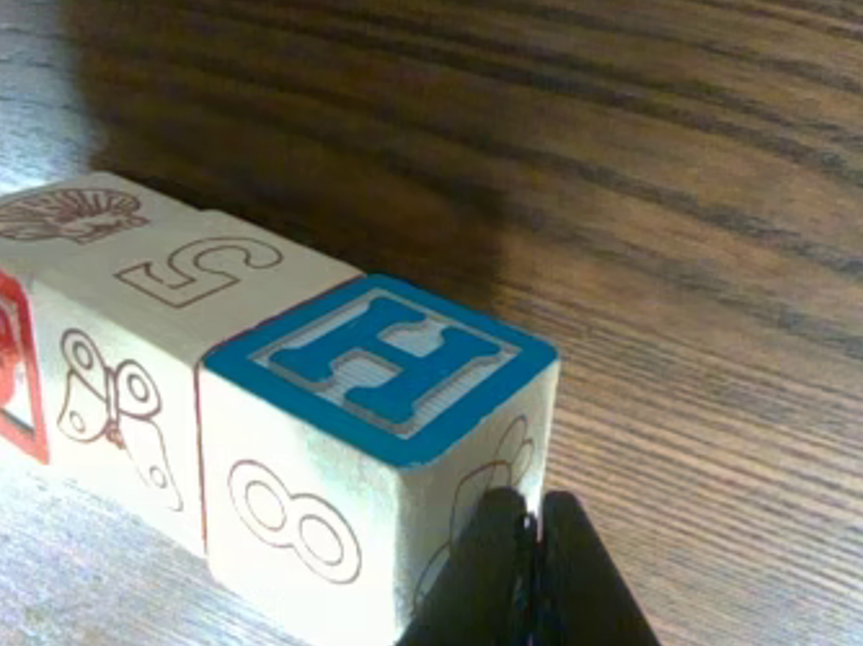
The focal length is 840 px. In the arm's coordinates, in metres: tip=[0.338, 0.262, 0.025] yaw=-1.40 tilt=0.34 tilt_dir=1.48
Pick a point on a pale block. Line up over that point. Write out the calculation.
Pale block: pixel (381, 396)
Where the gripper would land: (596, 393)
Offset right in the picture ≈ -0.014 m
Offset up in the picture ≈ 0.018 m
Picture right, in the arm's axes = (cos(yaw), sin(yaw)) = (cos(-1.40), sin(-1.40)) = (0.170, -0.985)
Picture up, in the arm's axes = (-sin(yaw), cos(yaw)) = (0.985, 0.170)
Move = offset right · picture right + offset up · picture up = -0.014 · (0.170, -0.985) + 0.018 · (0.985, 0.170) = (0.015, 0.017) m
New position = tip + move = (0.338, 0.262) + (0.015, 0.017) = (0.353, 0.279) m
Length of the move = √(0.015² + 0.017²) = 0.023 m
Lined up before the move (within 0.02 m)? 0.023 ≥ 0.02, so no
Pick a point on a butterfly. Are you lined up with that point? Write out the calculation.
Butterfly: pixel (109, 409)
Where the gripper would land: (596, 393)
Offset right in the picture ≈ -0.050 m
Offset up in the picture ≈ 0.010 m
Picture right, in the arm's axes = (cos(yaw), sin(yaw)) = (cos(-1.40), sin(-1.40)) = (0.170, -0.985)
Picture up, in the arm's axes = (-sin(yaw), cos(yaw)) = (0.985, 0.170)
Move = offset right · picture right + offset up · picture up = -0.050 · (0.170, -0.985) + 0.010 · (0.985, 0.170) = (0.001, 0.051) m
New position = tip + move = (0.338, 0.262) + (0.001, 0.051) = (0.339, 0.313) m
Length of the move = √(0.001² + 0.051²) = 0.051 m
Lined up (within 0.02 m)? 0.051 ≥ 0.02, so no
